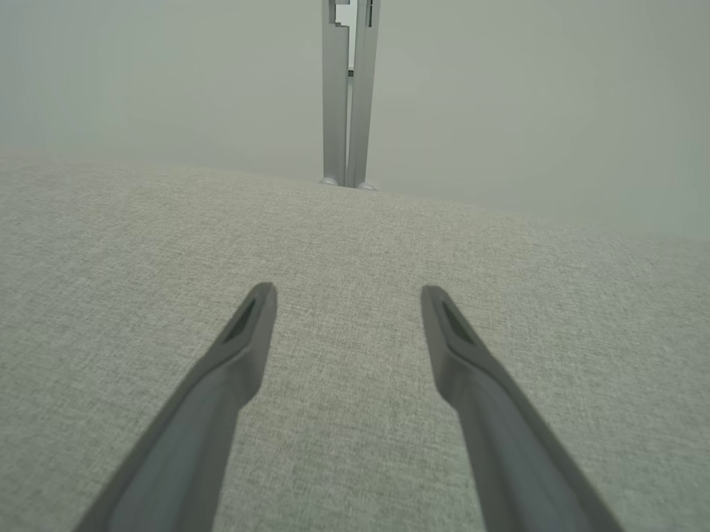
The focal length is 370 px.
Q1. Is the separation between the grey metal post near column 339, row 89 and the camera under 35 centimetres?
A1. no

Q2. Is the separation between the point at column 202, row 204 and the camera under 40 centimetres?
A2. yes

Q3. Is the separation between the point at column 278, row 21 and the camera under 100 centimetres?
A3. yes

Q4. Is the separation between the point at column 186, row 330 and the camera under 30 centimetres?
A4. yes

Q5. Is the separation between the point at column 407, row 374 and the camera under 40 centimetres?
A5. yes

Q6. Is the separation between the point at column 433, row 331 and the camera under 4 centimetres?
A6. no

